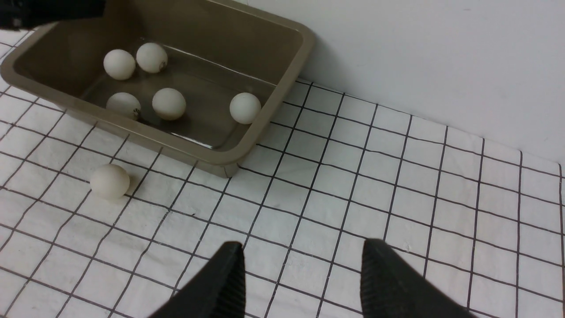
The z-distance from the camera to the spot at <473, 23> is 41.8 centimetres.
The camera sees the spot at <326, 192> at a depth of 47.6 centimetres.
Between the spot at <291, 289> and the spot at <377, 115>, the more distant from the lens is the spot at <377, 115>.
Judging by eye, the spot at <505, 70> is 44.6 centimetres from the camera.
The distance between the lens and the spot at <23, 219> is 45.1 centimetres.
From the lens, the spot at <115, 249> is about 43.0 centimetres away.
A straight line from the spot at <326, 192> to the spot at <473, 23> would be 24.0 centimetres long.
